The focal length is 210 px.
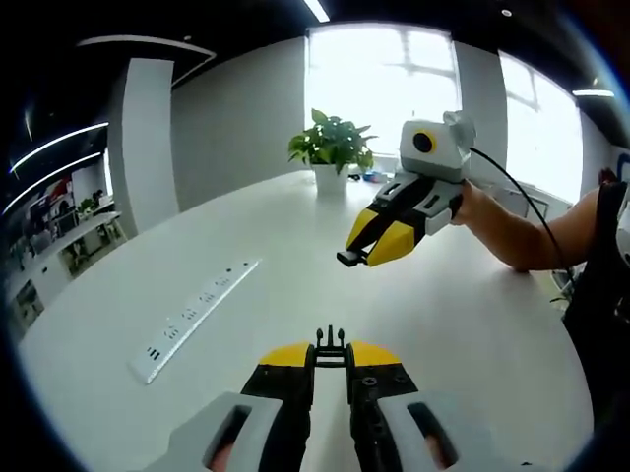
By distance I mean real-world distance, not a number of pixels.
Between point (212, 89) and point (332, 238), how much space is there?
3.113 meters

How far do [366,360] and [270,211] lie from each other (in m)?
0.631

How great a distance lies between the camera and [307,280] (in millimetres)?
323

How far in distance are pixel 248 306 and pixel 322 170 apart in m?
0.683

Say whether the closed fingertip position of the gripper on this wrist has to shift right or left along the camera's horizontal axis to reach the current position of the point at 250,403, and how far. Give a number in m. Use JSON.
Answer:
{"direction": "left", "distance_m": 0.021}

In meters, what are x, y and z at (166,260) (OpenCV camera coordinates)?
(-0.367, 0.032, 0.384)

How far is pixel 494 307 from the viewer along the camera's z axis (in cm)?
23.2

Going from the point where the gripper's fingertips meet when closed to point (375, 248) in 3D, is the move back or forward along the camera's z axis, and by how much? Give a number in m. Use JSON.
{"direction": "forward", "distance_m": 0.046}

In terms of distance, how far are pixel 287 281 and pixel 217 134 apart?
2826 millimetres

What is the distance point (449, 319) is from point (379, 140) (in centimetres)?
222.3

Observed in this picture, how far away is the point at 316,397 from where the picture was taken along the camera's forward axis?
0.511 feet

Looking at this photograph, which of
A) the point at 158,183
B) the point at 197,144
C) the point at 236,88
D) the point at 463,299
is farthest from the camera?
the point at 197,144

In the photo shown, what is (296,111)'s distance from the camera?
78.49 inches

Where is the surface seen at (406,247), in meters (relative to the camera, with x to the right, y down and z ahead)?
(0.070, 0.001, 0.169)

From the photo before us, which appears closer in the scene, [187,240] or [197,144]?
[187,240]

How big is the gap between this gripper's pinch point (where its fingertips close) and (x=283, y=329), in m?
0.129

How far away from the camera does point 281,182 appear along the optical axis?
1175 millimetres

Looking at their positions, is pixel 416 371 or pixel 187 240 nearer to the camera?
pixel 416 371

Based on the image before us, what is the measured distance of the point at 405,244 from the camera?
168 millimetres

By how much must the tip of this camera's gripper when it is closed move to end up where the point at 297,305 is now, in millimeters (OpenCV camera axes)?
(-33, 30, 150)

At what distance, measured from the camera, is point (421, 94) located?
5.324ft

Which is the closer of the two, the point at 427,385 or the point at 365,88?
the point at 427,385

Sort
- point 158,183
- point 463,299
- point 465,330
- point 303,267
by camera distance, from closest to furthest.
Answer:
point 465,330 < point 463,299 < point 303,267 < point 158,183

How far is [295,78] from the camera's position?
181.7 centimetres

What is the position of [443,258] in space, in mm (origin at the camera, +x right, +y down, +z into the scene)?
(242, 24, 372)

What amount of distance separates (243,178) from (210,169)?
1.896 ft

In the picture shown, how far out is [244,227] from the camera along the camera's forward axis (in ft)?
1.768
